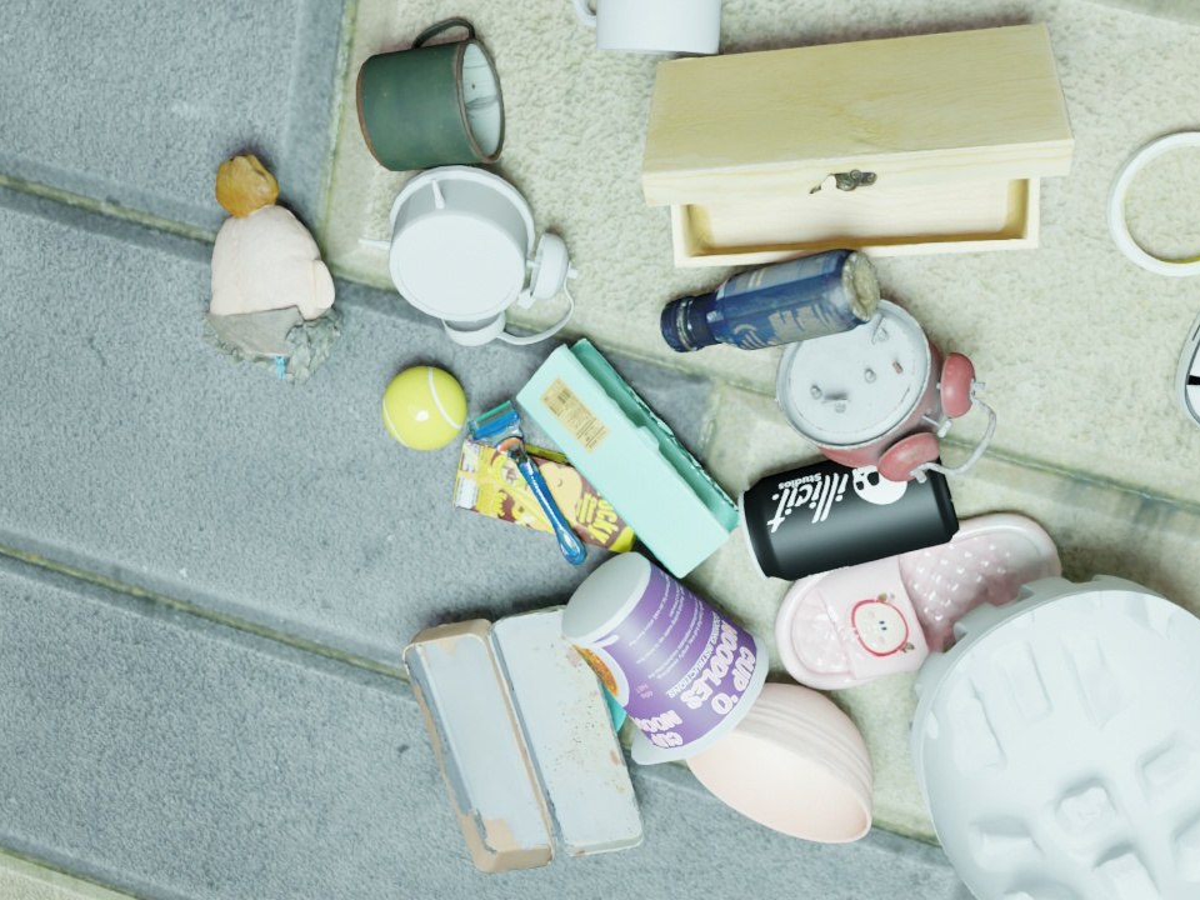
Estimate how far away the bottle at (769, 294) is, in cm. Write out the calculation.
Edge pixels: (661, 330), (878, 282)
Physical span ≈ 15.5 cm
Span in the image = √((878 − 661)² + (330 − 282)²) = 222 px
Focal length ≈ 1150 px
Depth = focal length × physical span ÷ span in the image = 1150 × 15.5 ÷ 222 = 80.3 cm
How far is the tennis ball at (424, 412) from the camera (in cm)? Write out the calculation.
Edge pixels: (381, 408), (467, 408)
Physical span ≈ 6.7 cm
Span in the image = 467 − 381 = 86 px
Depth = focal length × physical span ÷ span in the image = 1150 × 6.7 ÷ 86 = 89.6 cm
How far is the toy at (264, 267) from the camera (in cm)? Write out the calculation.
Edge pixels: (254, 155), (239, 360)
Physical span ≈ 15.7 cm
Span in the image = √((254 − 239)² + (360 − 155)²) = 206 px
Depth = focal length × physical span ÷ span in the image = 1150 × 15.7 ÷ 206 = 87.6 cm
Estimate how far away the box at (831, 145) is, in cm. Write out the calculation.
Edge pixels: (642, 172), (1071, 131)
Physical span ≈ 28.1 cm
Span in the image = √((1071 − 642)² + (172 − 131)²) = 431 px
Depth = focal length × physical span ÷ span in the image = 1150 × 28.1 ÷ 431 = 75.0 cm
